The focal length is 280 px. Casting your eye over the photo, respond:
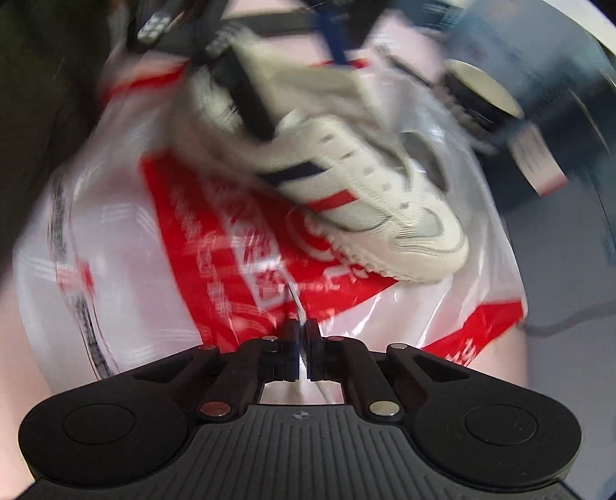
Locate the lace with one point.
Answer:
(297, 304)

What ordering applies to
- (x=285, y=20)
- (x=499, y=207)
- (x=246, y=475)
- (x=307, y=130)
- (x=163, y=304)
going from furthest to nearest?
1. (x=285, y=20)
2. (x=499, y=207)
3. (x=163, y=304)
4. (x=307, y=130)
5. (x=246, y=475)

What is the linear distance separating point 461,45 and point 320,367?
0.73m

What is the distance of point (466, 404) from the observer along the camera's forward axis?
1.97 inches

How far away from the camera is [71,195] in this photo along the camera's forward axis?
148 millimetres

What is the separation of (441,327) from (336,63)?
0.21 m

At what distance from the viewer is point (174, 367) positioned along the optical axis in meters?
0.07

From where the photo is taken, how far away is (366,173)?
0.15 metres

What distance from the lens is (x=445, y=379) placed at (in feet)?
0.22

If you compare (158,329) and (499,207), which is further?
(499,207)

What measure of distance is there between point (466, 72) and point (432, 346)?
368mm

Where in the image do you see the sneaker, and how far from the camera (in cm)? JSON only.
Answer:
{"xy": [365, 181], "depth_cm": 14.7}

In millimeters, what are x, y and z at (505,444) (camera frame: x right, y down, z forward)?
(38, 34, 34)

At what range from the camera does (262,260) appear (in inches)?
7.22

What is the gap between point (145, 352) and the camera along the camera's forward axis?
139 millimetres

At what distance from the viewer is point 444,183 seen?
0.785 feet

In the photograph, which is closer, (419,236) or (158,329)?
(158,329)

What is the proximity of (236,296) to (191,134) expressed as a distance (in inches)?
3.92

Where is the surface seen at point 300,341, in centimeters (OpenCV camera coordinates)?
(0.1, 3.7, 12.4)
